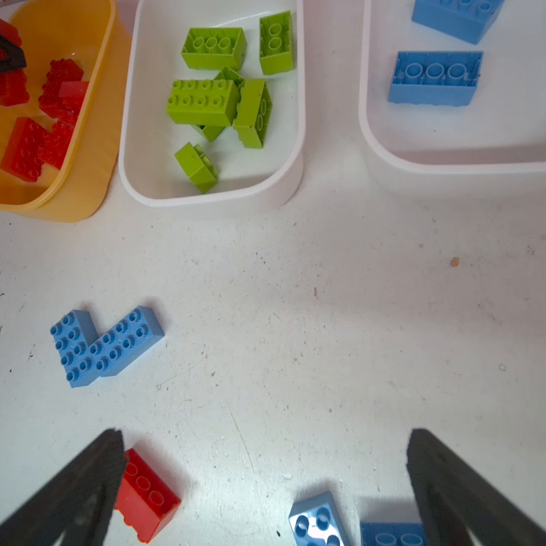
Operator: Would cropping away the left half of this picture keep the light blue brick @ (138, 332) in view?
[A] yes
[B] no
Robot: B
Operator: A speaker who always confuses left and right asks for 'the right one' of the studs-up blue brick @ (435, 76) and the light blue brick @ (138, 332) in this picture. Which do they actually want, the light blue brick @ (138, 332) or the studs-up blue brick @ (435, 76)?
[A] the studs-up blue brick
[B] the light blue brick
Robot: B
Operator: Sideways bump of the studs-up blue brick @ (435, 76) with the gripper: leading edge is left or right, camera view?
[A] right
[B] left
Robot: A
